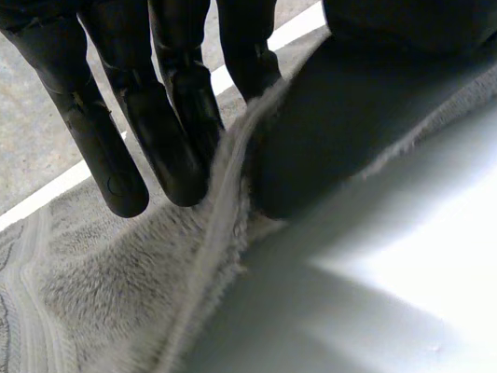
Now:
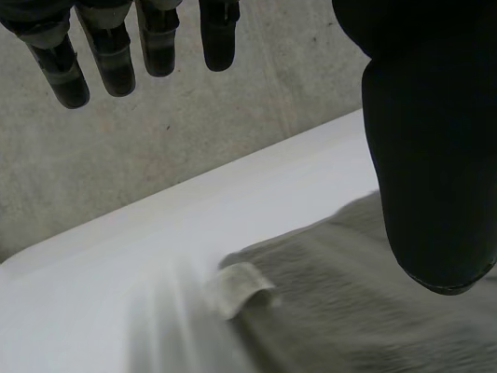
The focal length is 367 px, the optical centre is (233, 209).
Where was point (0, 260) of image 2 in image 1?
out of view
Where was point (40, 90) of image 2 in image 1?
out of view
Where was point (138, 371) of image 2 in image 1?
out of view
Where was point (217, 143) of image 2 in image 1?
[38, 157]
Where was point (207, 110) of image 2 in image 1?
[14, 124]
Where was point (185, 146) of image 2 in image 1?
out of view
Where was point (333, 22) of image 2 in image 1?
hidden
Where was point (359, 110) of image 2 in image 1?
hidden
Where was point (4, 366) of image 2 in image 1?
out of view
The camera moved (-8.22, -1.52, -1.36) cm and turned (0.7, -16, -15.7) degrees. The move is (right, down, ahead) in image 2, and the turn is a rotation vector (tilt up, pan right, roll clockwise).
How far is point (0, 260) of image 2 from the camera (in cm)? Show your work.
Same point in image 1: out of view, so can't triangulate
Depth by eye ≈ 63.5 cm
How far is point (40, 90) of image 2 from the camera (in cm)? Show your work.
Same point in image 1: out of view, so can't triangulate
Depth by eye ≈ 58.1 cm
